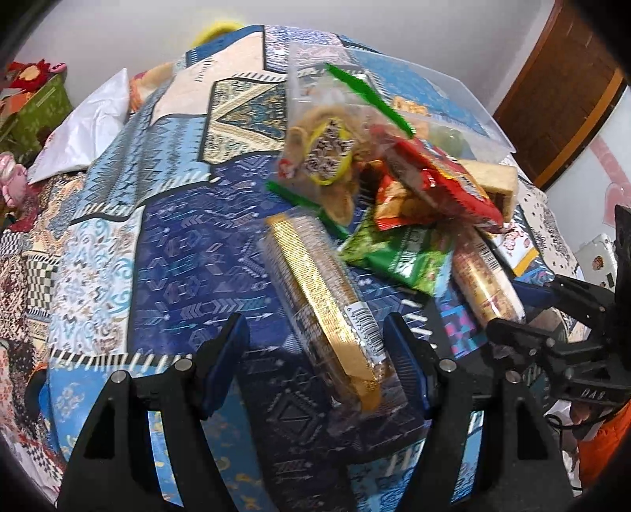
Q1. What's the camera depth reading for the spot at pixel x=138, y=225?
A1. approx. 0.172 m

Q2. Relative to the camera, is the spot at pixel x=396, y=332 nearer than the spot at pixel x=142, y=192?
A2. yes

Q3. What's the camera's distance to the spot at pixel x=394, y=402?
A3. approx. 0.115 m

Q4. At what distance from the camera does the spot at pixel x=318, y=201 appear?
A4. approx. 0.164 m

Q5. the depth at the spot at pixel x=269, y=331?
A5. approx. 0.136 m

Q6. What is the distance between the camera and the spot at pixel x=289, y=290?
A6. approx. 0.126 m

